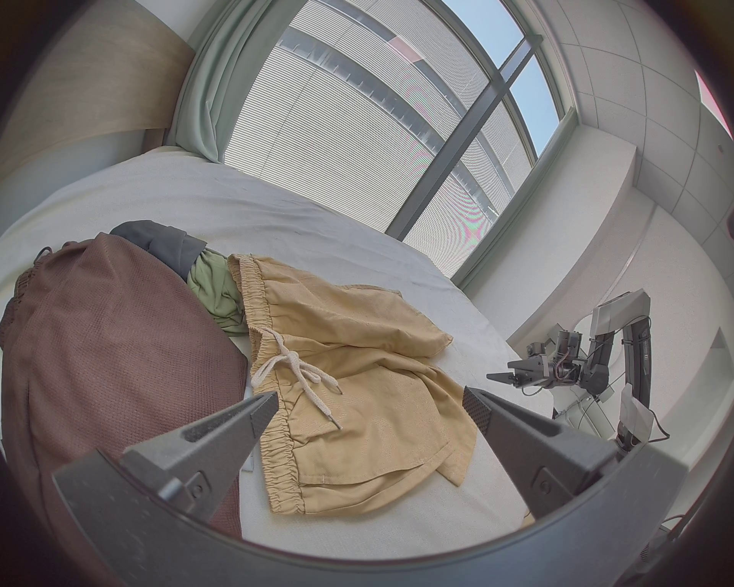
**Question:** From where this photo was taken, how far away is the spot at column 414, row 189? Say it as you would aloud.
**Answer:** one thousand four hundred twenty-nine millimetres

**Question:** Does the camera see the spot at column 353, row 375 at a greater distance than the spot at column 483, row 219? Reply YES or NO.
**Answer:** NO

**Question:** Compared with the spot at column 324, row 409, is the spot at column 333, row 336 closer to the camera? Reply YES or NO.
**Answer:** NO

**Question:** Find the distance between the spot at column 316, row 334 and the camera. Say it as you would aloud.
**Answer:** two hundred forty-seven millimetres

